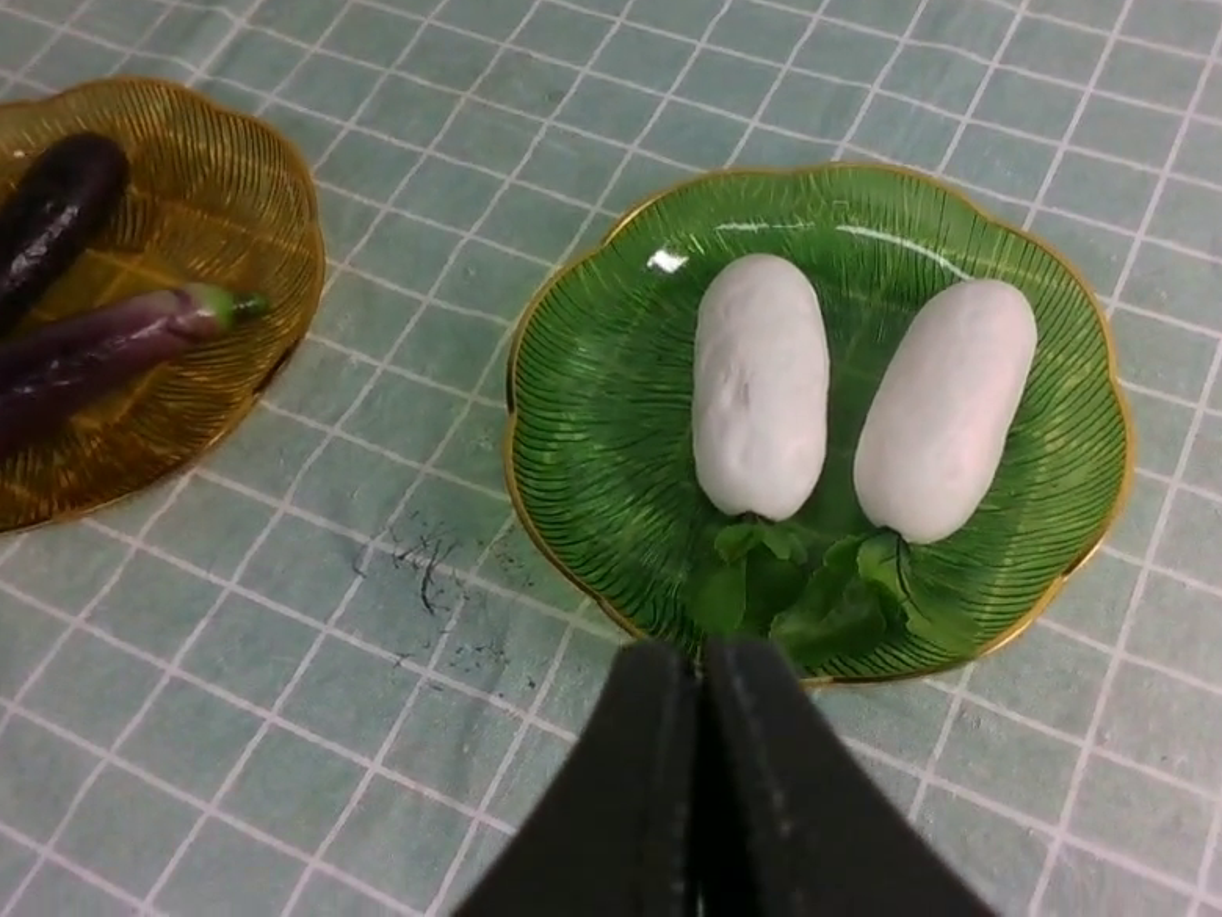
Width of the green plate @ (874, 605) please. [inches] 9.6 in
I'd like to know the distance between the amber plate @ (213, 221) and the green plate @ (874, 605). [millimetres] 376 mm
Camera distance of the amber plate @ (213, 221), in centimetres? 69.3 cm
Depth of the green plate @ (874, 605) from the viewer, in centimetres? 52.4 cm
